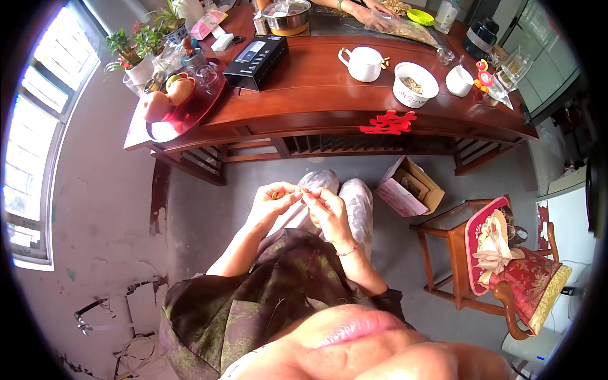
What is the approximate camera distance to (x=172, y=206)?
45.66 inches

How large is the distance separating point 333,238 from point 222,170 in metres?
0.990

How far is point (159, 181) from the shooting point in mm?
1082

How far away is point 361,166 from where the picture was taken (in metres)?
1.149

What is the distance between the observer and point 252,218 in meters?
0.370

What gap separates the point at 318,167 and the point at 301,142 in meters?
0.225

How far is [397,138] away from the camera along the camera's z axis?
91.9cm

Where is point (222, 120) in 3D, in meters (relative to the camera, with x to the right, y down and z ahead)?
(-0.211, -0.173, 0.445)

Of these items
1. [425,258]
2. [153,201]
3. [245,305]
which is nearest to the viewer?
[245,305]

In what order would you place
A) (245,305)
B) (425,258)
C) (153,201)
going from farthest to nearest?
(153,201) > (425,258) > (245,305)

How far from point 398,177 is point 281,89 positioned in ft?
2.439

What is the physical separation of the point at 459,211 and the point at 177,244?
185.3 cm

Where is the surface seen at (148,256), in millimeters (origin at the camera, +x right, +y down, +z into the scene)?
(-964, 427, 858)

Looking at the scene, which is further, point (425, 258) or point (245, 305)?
point (425, 258)

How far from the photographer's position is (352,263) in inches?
14.43

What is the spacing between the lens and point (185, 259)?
1062 millimetres

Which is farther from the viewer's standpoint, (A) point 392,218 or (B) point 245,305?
(A) point 392,218

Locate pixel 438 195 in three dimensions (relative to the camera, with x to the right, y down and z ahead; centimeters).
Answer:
(66.6, 3.7, 79.9)

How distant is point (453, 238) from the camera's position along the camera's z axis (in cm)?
59.5

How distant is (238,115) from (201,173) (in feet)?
2.151

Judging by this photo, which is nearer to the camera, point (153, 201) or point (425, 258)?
point (425, 258)

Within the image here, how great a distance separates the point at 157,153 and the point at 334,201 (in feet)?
2.251

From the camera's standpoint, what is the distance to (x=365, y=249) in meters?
0.539
